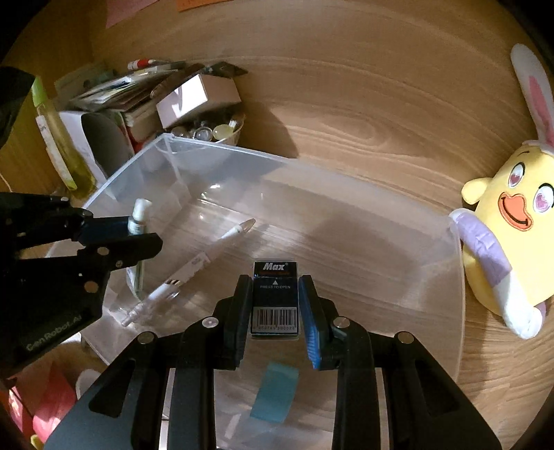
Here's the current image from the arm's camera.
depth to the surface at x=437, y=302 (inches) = 5.9
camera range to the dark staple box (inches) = 4.5
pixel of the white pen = x=194, y=265
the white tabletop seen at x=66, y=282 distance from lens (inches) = Not visible
